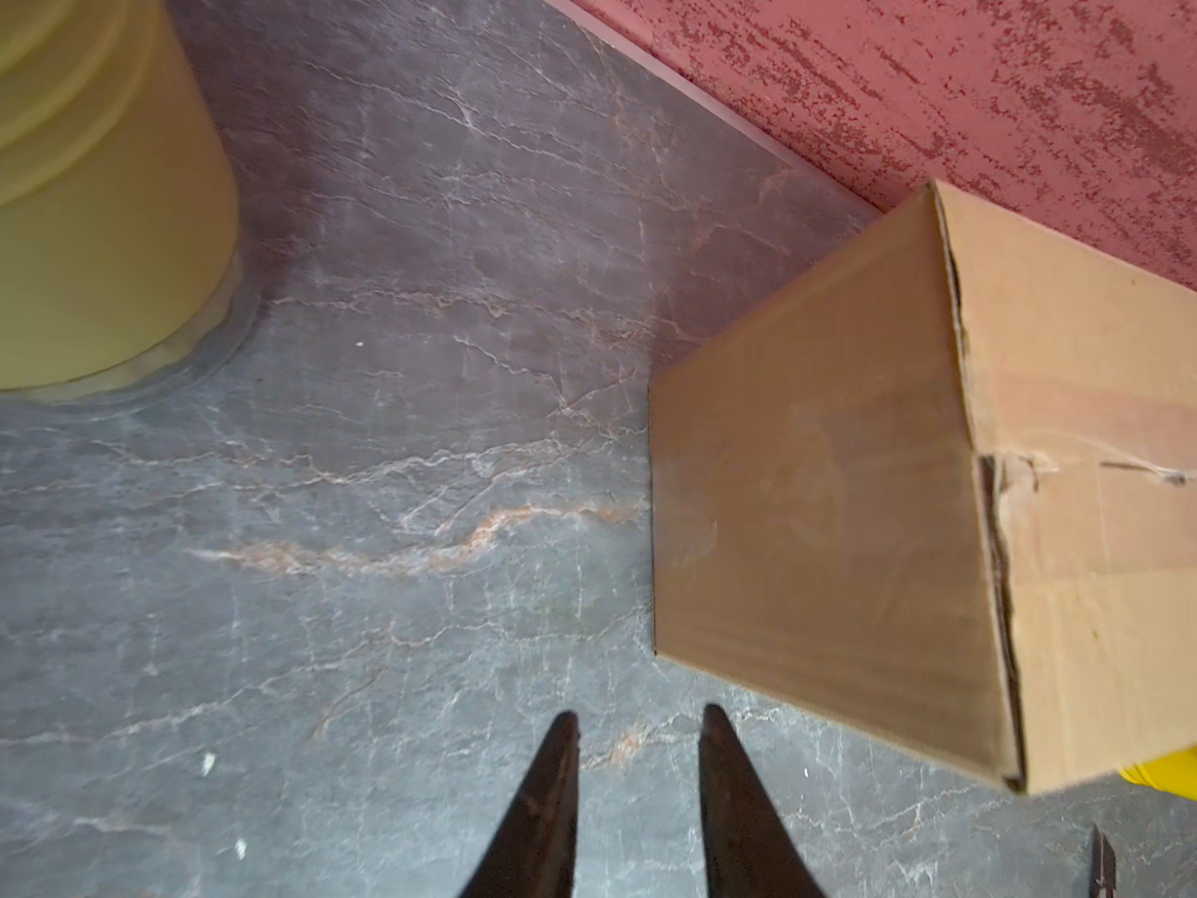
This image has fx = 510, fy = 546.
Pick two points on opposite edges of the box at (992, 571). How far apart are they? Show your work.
True size ≈ 15.1 cm
Edges: (922, 754), (1114, 259)
Size in pixels = √((1114 − 922)² + (754 − 259)²) = 531 px
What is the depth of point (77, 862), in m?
0.156
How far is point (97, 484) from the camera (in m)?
0.172
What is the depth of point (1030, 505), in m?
0.114
